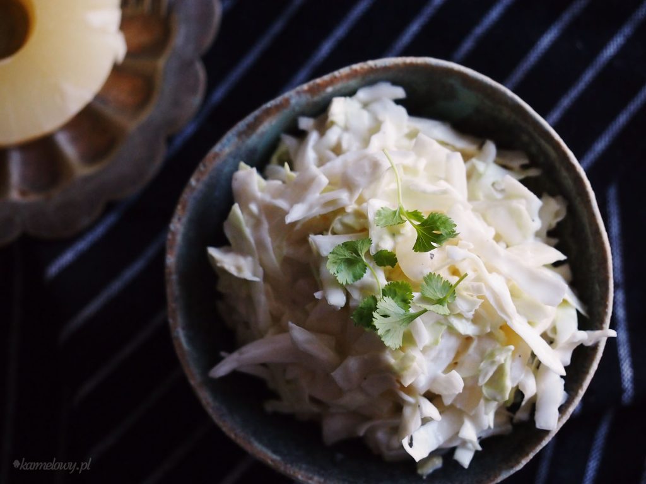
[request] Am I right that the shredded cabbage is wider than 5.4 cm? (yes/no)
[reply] Yes
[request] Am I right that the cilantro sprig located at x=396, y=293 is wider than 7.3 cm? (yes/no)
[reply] No
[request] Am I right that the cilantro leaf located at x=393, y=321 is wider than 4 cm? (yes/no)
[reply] No
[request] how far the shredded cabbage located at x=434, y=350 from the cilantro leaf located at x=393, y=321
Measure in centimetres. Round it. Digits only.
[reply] 2
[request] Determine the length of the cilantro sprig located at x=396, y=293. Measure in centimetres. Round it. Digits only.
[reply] 6
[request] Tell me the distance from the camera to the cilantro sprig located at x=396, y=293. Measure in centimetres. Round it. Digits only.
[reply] 32
